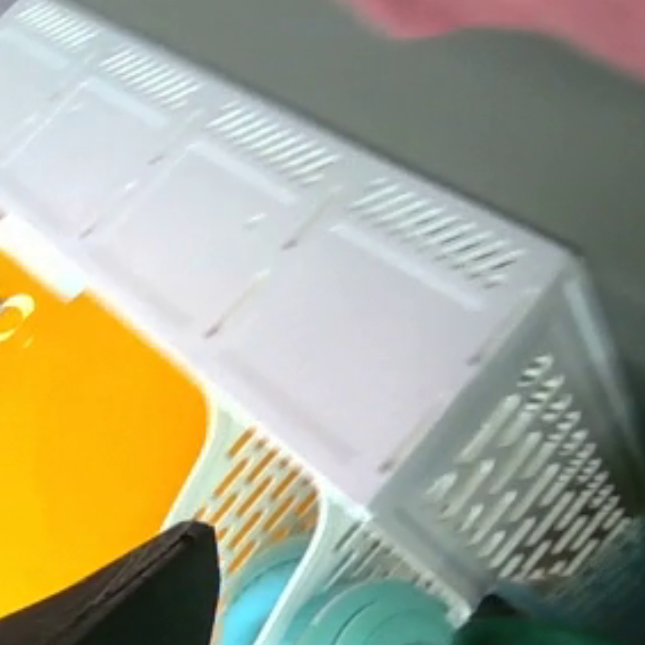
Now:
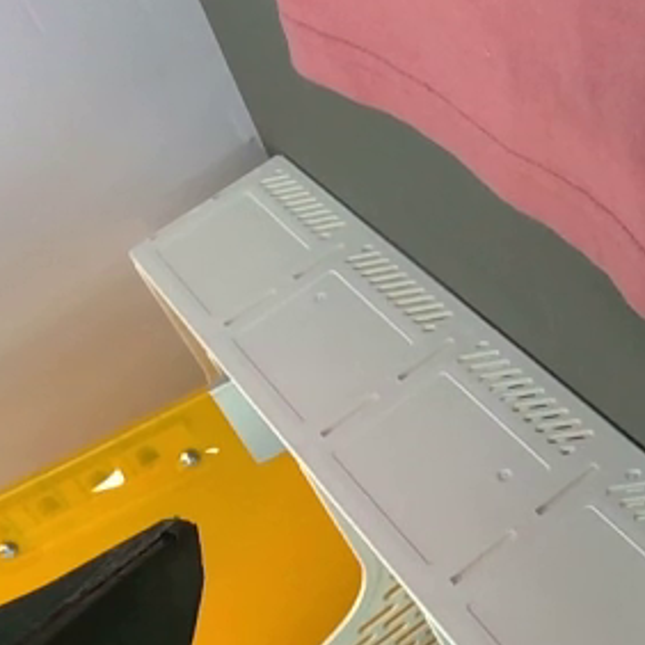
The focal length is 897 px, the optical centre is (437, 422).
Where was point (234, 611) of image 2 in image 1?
[109, 468]
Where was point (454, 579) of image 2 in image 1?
[211, 333]
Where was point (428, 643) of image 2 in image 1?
hidden
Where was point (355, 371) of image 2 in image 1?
[112, 168]
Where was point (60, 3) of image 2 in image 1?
out of view
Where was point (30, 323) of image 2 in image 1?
out of view
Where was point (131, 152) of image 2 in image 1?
out of view
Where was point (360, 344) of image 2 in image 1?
[116, 141]
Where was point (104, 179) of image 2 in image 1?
out of view
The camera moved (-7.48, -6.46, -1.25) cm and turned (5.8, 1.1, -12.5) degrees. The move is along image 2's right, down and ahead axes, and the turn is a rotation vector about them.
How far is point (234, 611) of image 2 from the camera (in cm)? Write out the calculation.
In image 1: (109, 468)
Lens distortion: small
Corrected for the turn = (109, 468) rotated by (-5.8, -1.1, 12.5) degrees = (75, 484)
Shift in x = 75 - 234 = -159 px
Pixels from centre = 75 - 437 = -362 px
Depth = (focal length × move right - pixels from centre × move ahead) / shift = (897 × (-7.48) - (-362) × (-1.25)) / (-159) = (-6709.56 - 452.5) / (-159) = -7162.06 / (-159) = 45.0 cm
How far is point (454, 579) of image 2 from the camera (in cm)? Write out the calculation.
In image 1: (211, 333)
Lens distortion: small
Corrected for the turn = (211, 333) rotated by (-5.8, -1.1, 12.5) degrees = (209, 375)
Shift in x = 209 - 454 = -245 px
Pixels from centre = 209 - 437 = -228 px
Depth = (focal length × move right - pixels from centre × move ahead) / shift = (897 × (-7.48) - (-228) × (-1.25)) / (-245) = (-6709.56 - 285) / (-245) = -6994.56 / (-245) = 28.5 cm
